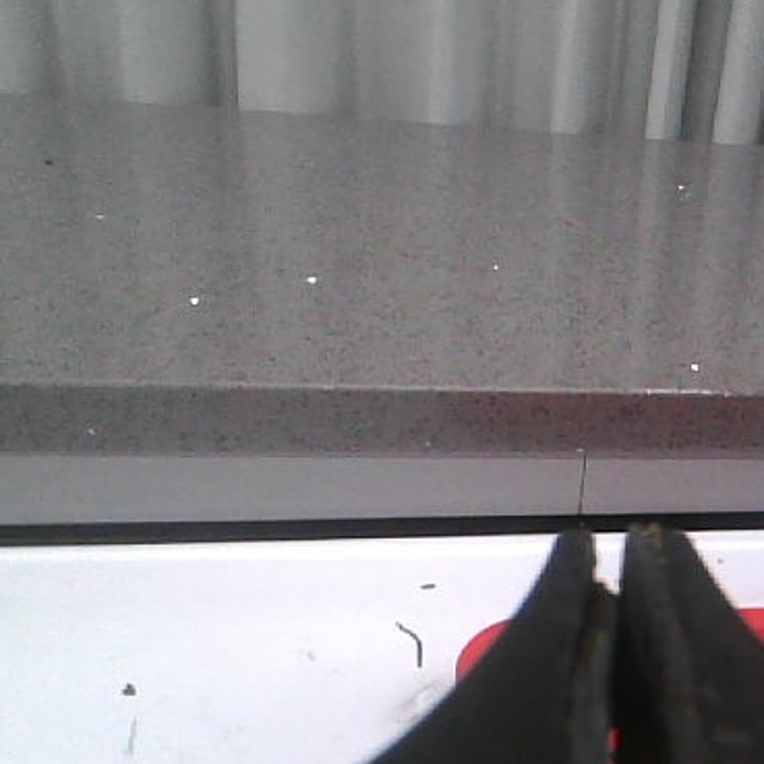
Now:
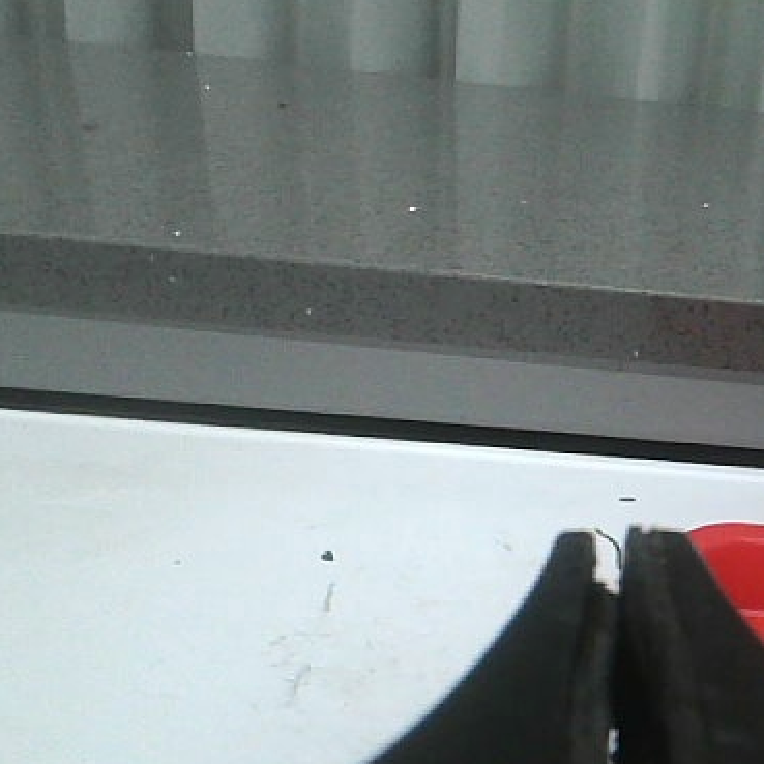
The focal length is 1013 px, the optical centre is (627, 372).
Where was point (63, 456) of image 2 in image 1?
out of view
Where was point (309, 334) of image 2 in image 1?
[93, 452]
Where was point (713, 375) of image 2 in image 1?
[503, 456]
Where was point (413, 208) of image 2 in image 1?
[195, 299]
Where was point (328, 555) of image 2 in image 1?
[129, 689]
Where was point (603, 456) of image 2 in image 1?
[405, 536]
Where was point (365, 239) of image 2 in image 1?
[145, 348]
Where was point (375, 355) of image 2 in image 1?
[165, 465]
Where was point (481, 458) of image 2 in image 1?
[282, 555]
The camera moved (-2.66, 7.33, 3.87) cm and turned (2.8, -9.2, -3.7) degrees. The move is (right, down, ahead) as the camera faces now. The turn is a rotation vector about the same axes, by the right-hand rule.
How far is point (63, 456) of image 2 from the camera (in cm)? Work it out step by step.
In image 1: out of view, so can't triangulate
Depth ≈ 50.1 cm
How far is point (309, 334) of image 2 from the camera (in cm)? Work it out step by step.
In image 1: (93, 452)
Lens distortion: small
With the camera's turn undone = (93, 452) rotated by (-2.8, 9.2, 3.7) degrees = (279, 468)
Disparity in y = 468 − 334 = 134 px
Pixels from centre = 468 − 372 = 96 px
Depth = (focal length × move down − pixels from centre × move ahead) / disparity = (1013 × 7.33 − 96 × 3.87) / 134 = (7425.29 − 371.52) / 134 = 7053.77 / 134 = 52.6 cm
